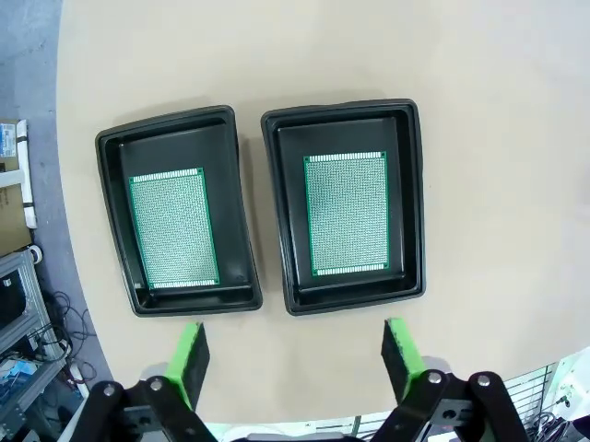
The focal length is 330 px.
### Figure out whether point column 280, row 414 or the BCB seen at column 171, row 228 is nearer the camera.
BCB seen at column 171, row 228

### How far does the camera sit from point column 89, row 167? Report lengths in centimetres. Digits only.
30.1

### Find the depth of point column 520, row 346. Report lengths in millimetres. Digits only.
373

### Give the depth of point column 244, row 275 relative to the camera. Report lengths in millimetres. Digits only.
327

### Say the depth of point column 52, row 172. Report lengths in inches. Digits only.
44.9

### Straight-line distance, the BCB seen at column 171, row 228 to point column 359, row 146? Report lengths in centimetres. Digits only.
19.8

